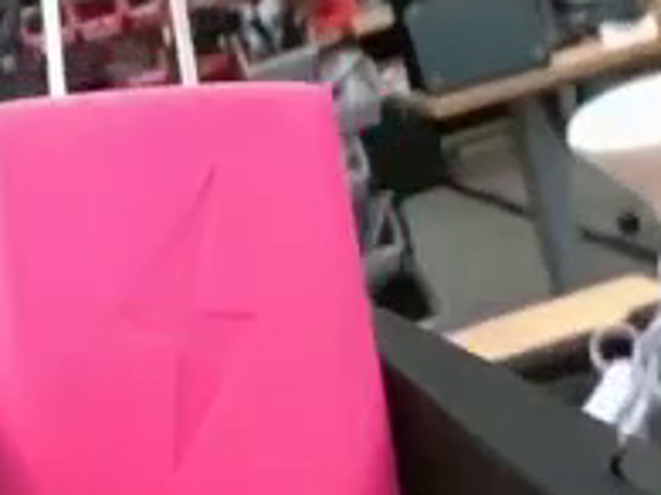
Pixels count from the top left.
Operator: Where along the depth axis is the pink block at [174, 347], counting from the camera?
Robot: 8.9cm.
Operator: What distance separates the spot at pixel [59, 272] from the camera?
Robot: 8.7cm.
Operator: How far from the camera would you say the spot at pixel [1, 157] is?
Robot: 8.7cm.
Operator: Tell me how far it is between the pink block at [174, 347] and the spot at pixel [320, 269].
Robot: 1.4cm.
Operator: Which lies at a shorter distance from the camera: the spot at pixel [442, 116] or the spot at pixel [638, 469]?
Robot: The spot at pixel [638, 469].
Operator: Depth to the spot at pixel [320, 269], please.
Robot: 9.3cm.
